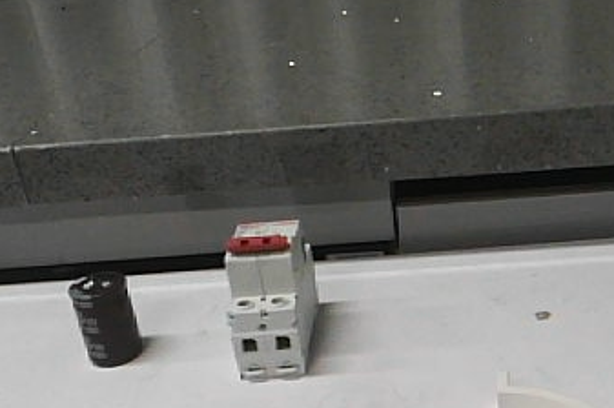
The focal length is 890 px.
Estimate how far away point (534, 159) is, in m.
0.549
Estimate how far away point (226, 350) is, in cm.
50.8
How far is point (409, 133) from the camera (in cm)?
54.3
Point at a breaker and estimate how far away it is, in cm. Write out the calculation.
Pixel: (268, 255)
Edge pixels: (269, 223), (275, 378)
Span in pixels = √((275 − 269)² + (378 − 223)²) = 155 px
Actual span ≈ 8.3 cm
Depth = focal length × actual span ÷ span in pixels = 890 × 8.3 ÷ 155 = 47.7 cm
